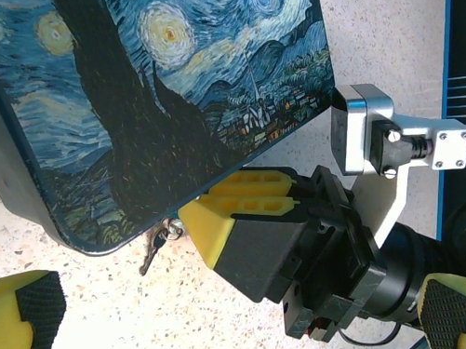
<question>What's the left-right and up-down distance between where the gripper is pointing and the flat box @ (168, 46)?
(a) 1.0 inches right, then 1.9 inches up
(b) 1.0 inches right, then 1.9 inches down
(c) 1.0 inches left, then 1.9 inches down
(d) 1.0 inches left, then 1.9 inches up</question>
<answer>d</answer>
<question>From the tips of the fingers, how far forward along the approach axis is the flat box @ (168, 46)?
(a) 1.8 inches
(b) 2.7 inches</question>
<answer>b</answer>
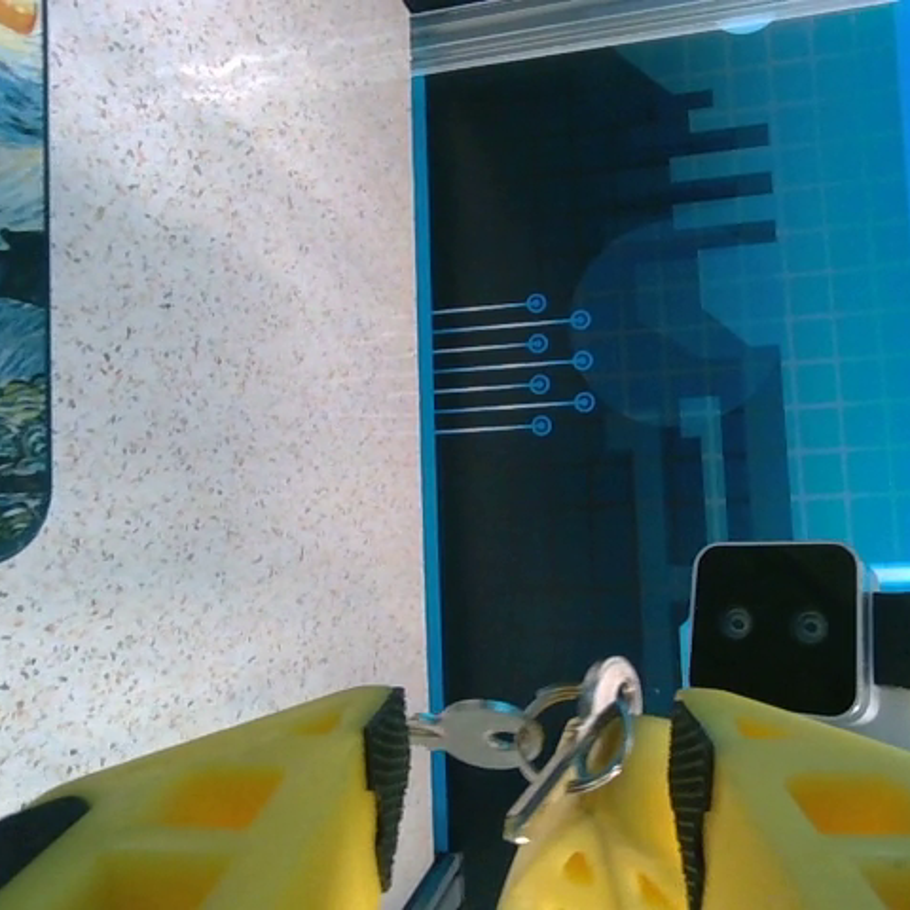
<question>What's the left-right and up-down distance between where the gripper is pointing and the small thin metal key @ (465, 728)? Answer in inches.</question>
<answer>0.4 inches left, then 0.3 inches down</answer>
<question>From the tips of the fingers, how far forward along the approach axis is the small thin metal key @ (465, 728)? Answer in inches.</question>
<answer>0.2 inches</answer>
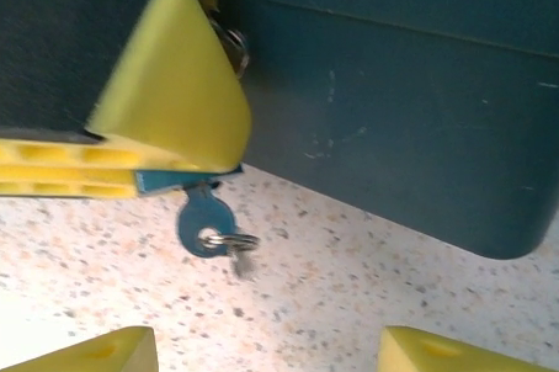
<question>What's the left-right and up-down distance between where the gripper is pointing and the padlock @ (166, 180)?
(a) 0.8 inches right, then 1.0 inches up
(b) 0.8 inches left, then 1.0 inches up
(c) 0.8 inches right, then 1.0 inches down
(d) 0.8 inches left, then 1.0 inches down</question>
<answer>b</answer>
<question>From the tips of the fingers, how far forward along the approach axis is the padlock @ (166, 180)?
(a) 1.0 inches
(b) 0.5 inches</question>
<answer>a</answer>
